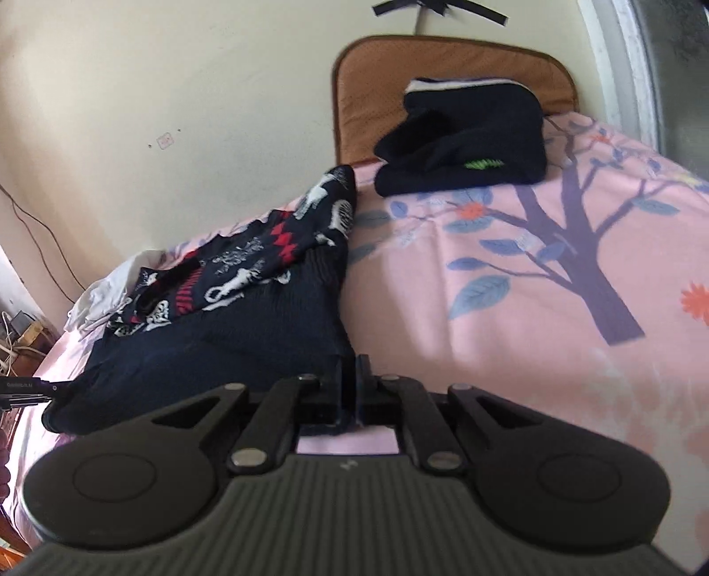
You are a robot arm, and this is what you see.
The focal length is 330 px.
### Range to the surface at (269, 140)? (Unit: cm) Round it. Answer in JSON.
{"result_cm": 45}

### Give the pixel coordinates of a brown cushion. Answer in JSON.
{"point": [377, 89]}

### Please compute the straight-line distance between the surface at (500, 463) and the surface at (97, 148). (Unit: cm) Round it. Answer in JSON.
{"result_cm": 72}

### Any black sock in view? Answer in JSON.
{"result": false}

